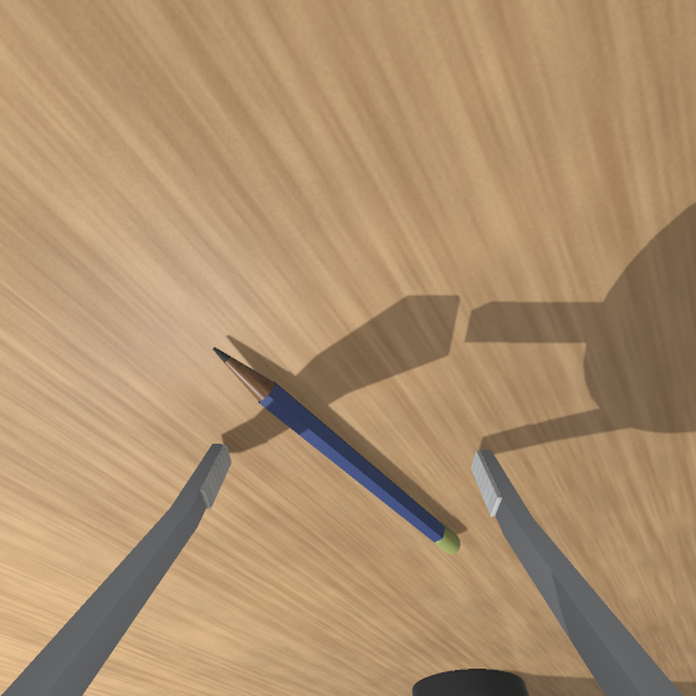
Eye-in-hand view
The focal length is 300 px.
What's the distance to the spot at pixel (695, 608) from the camera position?
A) 10.8 centimetres
B) 17.1 centimetres
C) 6.8 centimetres
D) 27.2 centimetres
Answer: B)
how far from the pencil are the gripper tips right now
Answer: 0.8 centimetres
Which way and how far, on each of its three axes, should the hand travel to reach the spot at pixel (685, 572)?
A) 17.3 centimetres to the right, 8.8 centimetres down, 0.6 centimetres forward
B) 17.3 centimetres to the left, 8.8 centimetres up, 0.6 centimetres forward
C) 17.3 centimetres to the right, 8.8 centimetres up, 0.6 centimetres forward
D) 17.3 centimetres to the left, 8.8 centimetres down, 0.6 centimetres forward
Answer: A)
How far in the gripper's pointing direction does the spot at pixel (633, 179) lie beyond the fingertips?
Answer: 0.5 centimetres
For alignment with the spot at pixel (633, 179), how should the TCP move across and up or down in its own frame?
A) 6.6 centimetres to the left, 8.9 centimetres up
B) 6.6 centimetres to the right, 8.9 centimetres up
C) 6.6 centimetres to the right, 8.9 centimetres down
D) 6.6 centimetres to the left, 8.9 centimetres down
Answer: B)
